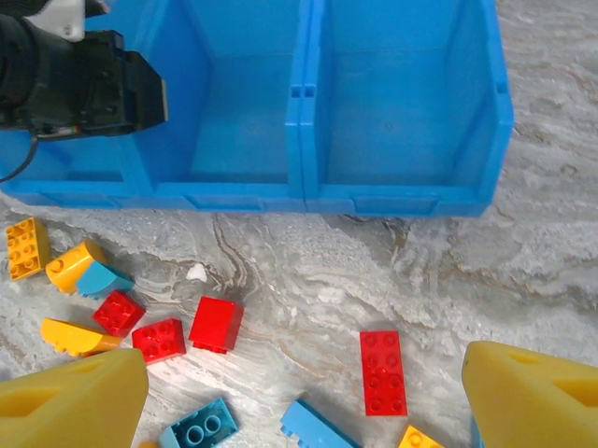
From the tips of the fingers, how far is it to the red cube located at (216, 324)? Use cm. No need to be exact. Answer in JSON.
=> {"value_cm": 23}
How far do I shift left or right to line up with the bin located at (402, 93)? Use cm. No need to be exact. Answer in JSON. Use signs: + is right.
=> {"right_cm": 11}
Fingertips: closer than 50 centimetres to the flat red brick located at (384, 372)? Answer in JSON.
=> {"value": true}
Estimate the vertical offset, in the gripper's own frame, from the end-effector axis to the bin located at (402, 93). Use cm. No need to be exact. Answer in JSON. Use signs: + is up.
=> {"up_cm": 3}
